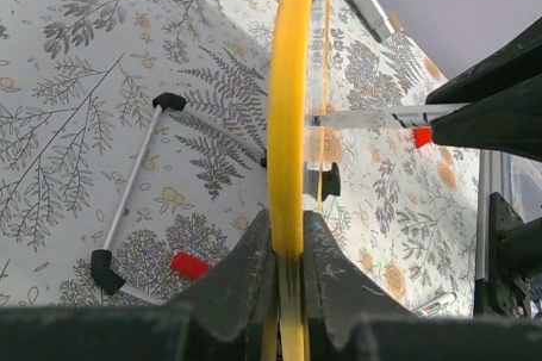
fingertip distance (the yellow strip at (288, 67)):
6.7 centimetres
